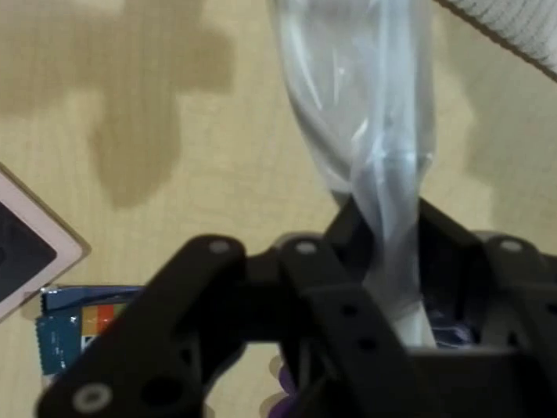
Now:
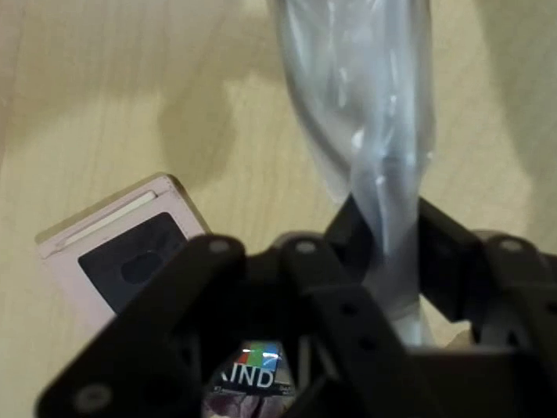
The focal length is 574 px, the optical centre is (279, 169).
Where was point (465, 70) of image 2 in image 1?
out of view
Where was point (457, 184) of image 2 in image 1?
[280, 108]
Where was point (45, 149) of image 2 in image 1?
out of view
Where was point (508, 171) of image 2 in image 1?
hidden
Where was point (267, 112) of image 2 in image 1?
[71, 68]
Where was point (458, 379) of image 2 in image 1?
on the gripper
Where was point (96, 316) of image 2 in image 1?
out of view
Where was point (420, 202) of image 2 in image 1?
on the gripper
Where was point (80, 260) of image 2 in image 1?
out of view
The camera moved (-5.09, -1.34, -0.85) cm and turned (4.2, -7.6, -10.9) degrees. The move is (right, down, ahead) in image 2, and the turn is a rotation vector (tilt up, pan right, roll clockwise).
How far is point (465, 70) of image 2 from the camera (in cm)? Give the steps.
Same point in image 1: out of view, so can't triangulate
Depth ≈ 28.7 cm
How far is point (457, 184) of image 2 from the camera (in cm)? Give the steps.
Same point in image 1: (280, 108)
Lens distortion: small
Corrected for the turn = (280, 108) rotated by (-4.2, 7.6, 10.9) degrees = (364, 158)
Shift in x = 364 − 457 = -93 px
Pixels from centre = 364 − 279 = 85 px
Depth = (focal length × move right − pixels from centre × move ahead) ÷ shift = (574 × (-5.09) − 85 × (-0.85)) ÷ (-93) = (-2921.66 − (-72.25)) ÷ (-93) = -2849.41 ÷ (-93) = 30.6 cm
